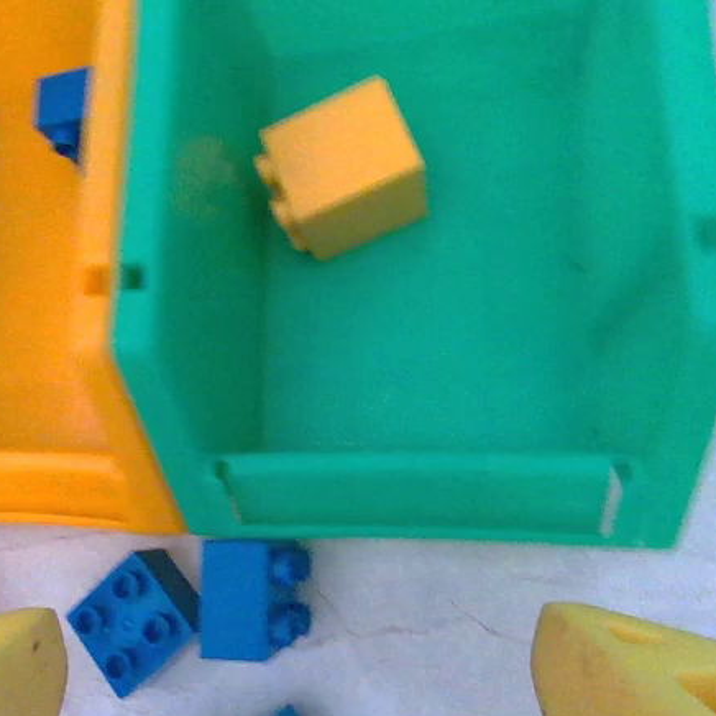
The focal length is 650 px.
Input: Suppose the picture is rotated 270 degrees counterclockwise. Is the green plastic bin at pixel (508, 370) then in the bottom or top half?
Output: Bottom.
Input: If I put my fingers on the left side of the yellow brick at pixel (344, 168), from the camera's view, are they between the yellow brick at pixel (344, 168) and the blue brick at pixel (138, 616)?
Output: Yes.
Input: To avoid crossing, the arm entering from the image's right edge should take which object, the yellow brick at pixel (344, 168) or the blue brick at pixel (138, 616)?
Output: The yellow brick.
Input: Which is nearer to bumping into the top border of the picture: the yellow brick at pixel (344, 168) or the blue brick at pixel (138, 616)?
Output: The yellow brick.
